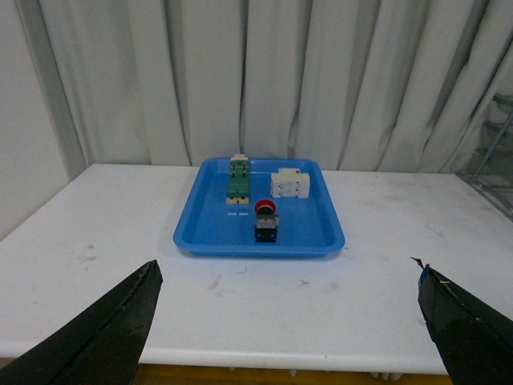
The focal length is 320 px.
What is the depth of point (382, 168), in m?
0.752
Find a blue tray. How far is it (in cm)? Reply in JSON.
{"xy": [214, 228], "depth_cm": 55.5}
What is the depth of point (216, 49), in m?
0.597
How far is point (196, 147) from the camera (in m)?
0.720
